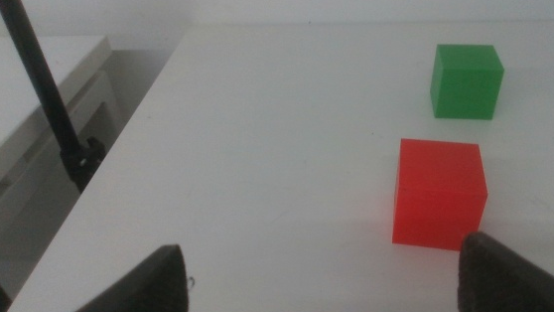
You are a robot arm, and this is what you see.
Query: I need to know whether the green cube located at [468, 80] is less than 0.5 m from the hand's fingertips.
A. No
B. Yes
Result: B
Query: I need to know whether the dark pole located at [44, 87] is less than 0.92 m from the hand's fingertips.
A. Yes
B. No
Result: A
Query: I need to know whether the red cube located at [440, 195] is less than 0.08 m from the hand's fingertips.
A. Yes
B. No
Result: B
